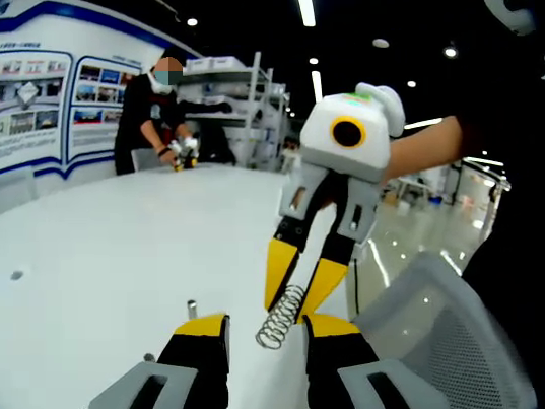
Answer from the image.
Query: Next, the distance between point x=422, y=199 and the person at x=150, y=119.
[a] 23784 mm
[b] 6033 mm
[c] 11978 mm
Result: [b]
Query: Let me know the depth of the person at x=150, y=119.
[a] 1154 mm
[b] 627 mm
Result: [a]
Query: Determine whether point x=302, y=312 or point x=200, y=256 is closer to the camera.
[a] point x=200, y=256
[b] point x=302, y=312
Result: [b]
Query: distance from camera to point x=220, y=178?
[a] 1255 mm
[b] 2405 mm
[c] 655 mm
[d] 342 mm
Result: [a]
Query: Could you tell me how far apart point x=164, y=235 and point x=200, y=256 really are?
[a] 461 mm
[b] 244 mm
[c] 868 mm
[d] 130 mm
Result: [d]
